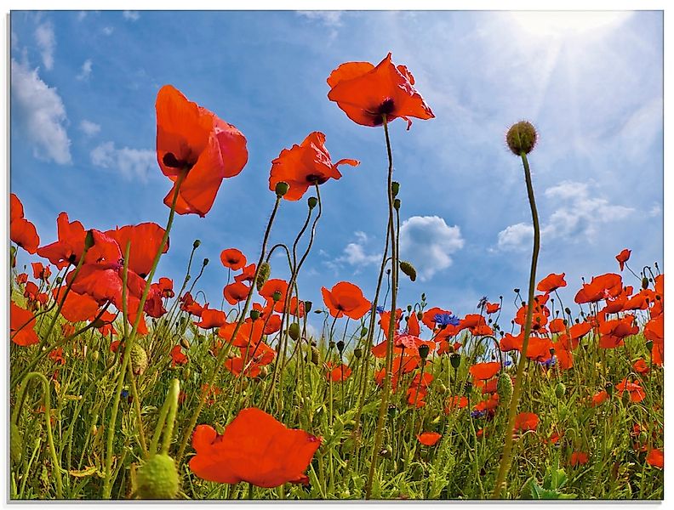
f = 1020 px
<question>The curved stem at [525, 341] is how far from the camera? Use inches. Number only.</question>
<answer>26.3</answer>
